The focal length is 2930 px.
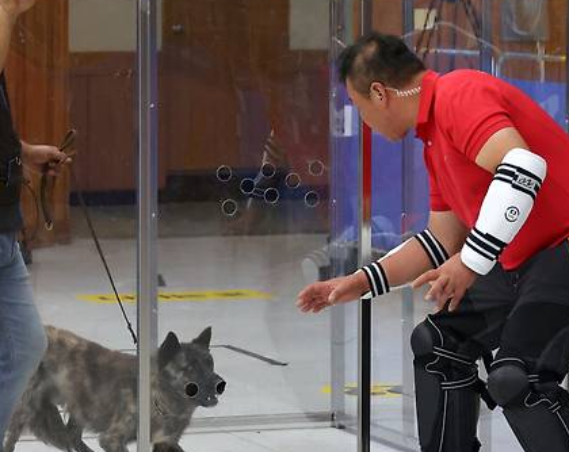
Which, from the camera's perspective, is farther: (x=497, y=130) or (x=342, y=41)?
(x=342, y=41)

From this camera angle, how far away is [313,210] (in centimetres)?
955

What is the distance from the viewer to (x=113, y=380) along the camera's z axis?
8.91 meters

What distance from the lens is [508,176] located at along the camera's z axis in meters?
7.56

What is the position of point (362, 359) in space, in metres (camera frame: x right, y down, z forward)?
(0.24, 0.42, 9.15)

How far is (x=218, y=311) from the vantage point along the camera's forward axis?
9695 millimetres

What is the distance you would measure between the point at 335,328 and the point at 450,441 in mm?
1797

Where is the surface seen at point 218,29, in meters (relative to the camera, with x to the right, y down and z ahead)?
(-0.20, -0.60, 8.94)

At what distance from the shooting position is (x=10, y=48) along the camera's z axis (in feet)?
27.8

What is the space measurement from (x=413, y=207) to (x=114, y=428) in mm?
1517

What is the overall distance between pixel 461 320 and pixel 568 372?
2.26 ft

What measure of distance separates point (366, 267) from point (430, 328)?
26 cm

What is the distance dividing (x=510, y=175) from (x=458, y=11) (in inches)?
77.9

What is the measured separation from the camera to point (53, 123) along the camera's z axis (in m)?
8.80

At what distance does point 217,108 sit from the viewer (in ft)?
29.8

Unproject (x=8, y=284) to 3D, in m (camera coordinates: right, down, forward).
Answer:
(-0.83, 0.18, 8.85)

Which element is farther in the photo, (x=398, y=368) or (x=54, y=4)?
(x=398, y=368)

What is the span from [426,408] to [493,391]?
1.93 feet

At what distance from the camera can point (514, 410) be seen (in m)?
8.05

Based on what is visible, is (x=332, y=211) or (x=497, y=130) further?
(x=332, y=211)

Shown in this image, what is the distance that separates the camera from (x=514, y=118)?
314 inches
